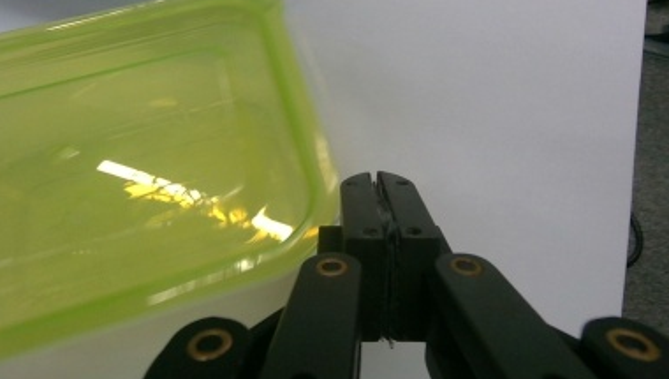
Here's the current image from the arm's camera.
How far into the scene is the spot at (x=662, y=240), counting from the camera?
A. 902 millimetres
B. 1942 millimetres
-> A.
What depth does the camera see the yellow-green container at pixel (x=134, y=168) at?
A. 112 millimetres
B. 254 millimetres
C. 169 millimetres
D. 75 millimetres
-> C.
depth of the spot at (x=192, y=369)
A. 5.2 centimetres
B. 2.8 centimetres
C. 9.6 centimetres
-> A.
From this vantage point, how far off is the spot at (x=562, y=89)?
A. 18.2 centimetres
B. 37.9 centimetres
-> A.
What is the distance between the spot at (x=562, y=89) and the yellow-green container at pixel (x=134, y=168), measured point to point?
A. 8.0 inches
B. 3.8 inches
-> A.
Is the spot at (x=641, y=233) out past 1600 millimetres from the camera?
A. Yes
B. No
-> B.
